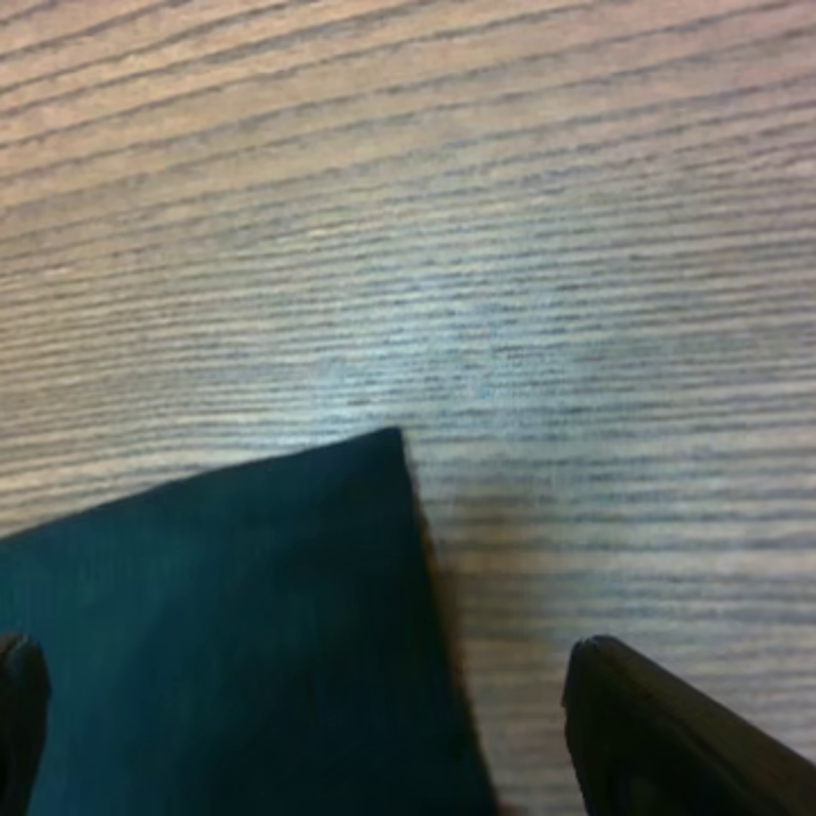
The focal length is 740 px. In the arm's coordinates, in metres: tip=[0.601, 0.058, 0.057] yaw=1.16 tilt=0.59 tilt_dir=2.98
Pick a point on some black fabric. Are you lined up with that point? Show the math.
Black fabric: pixel (223, 604)
Going straight down, the gripper lands at: (350, 614)
Error right in the image ≈ -0.028 m
Error up in the image ≈ 0.001 m
Image right, in the arm's axes = (cos(yaw), sin(yaw)) = (cos(1.16), sin(1.16)) = (0.399, 0.917)
Image up, in the arm's axes = (-sin(yaw), cos(yaw)) = (-0.917, 0.399)
Move = error right × image right + error up × image up = -0.028 × (0.399, 0.917) + 0.001 × (-0.917, 0.399) = (-0.012, -0.025) m
Target = tip + move = (0.601, 0.058) + (-0.012, -0.025) = (0.589, 0.033) m
Distance to move = √((-0.012)² + (-0.025)²) = 0.028 m
Lined up (within 0.02 m)? 0.028 ≥ 0.02, so no
